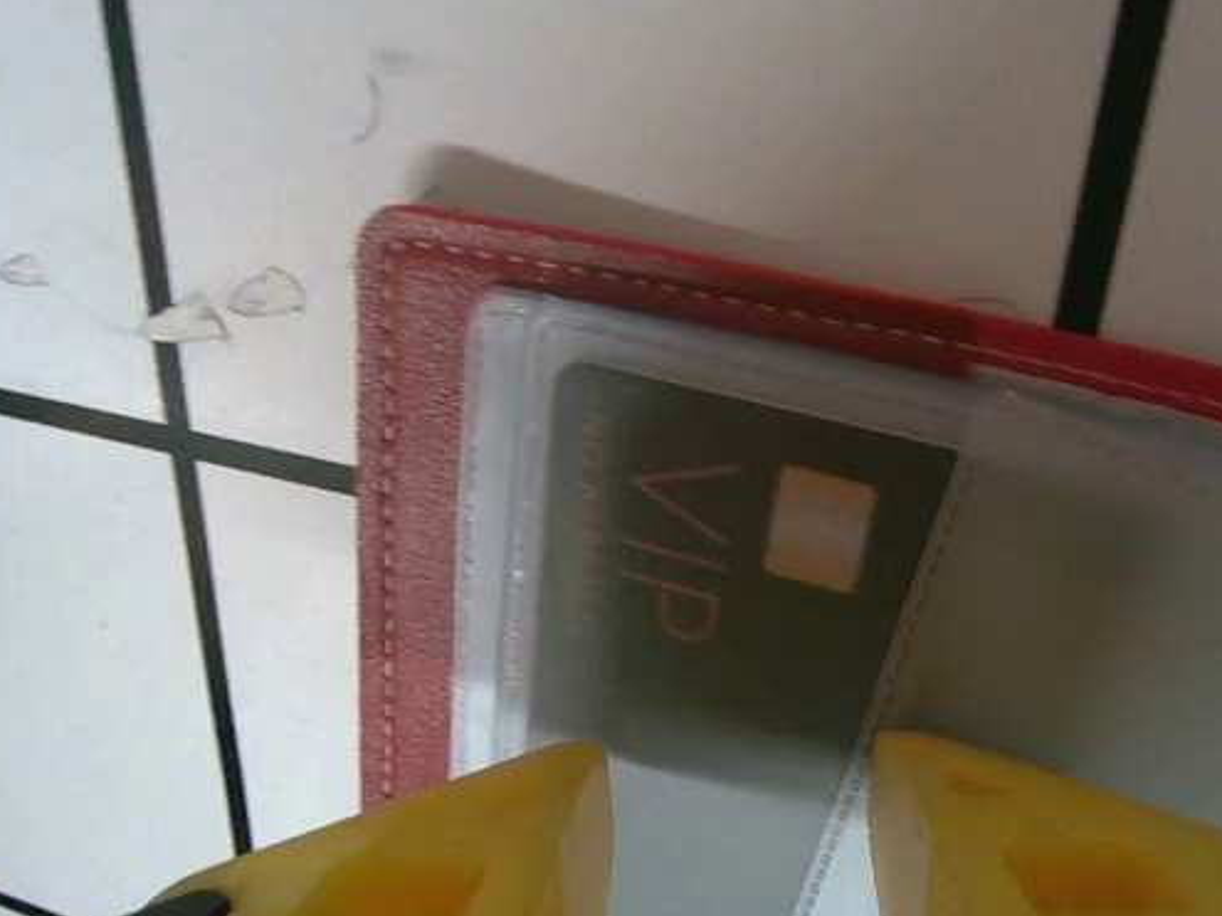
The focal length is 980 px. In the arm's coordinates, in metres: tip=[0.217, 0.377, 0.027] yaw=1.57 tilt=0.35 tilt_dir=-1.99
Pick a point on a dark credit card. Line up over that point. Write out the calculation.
Dark credit card: pixel (722, 546)
Where the gripper would land: (765, 742)
Offset right in the image ≈ -0.004 m
Offset up in the image ≈ 0.022 m
Image right, in the arm's axes = (cos(yaw), sin(yaw)) = (cos(1.57), sin(1.57)) = (0.001, 1.000)
Image up, in the arm's axes = (-sin(yaw), cos(yaw)) = (-1.000, 0.001)
Move = offset right × image right + offset up × image up = -0.004 × (0.001, 1.000) + 0.022 × (-1.000, 0.001) = (-0.022, -0.004) m
New position = tip + move = (0.217, 0.377) + (-0.022, -0.004) = (0.195, 0.373) m
Length of the move = √((-0.022)² + (-0.004)²) = 0.022 m
Already lined up (within 0.02 m)? 0.022 ≥ 0.02, so no
